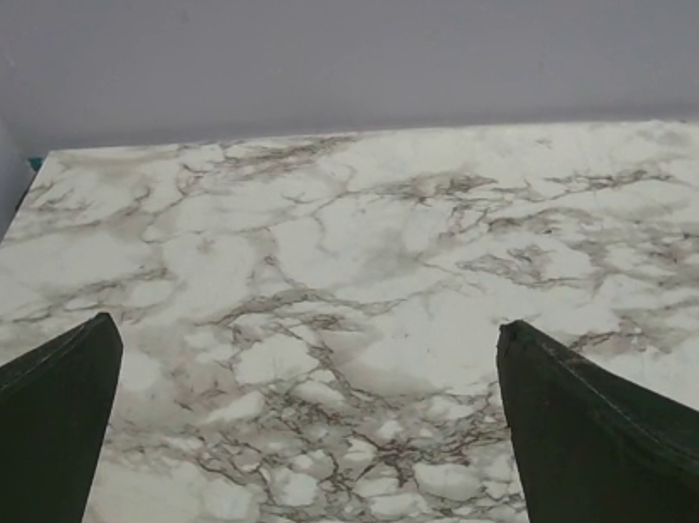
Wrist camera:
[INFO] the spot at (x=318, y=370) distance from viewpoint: 0.468 metres.
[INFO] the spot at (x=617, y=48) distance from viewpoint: 0.568 metres.
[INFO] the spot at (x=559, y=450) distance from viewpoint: 0.111 metres.
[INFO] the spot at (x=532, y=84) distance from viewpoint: 0.597 metres.
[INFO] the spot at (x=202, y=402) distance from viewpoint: 0.460 metres.
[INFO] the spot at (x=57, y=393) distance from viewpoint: 0.115 metres.
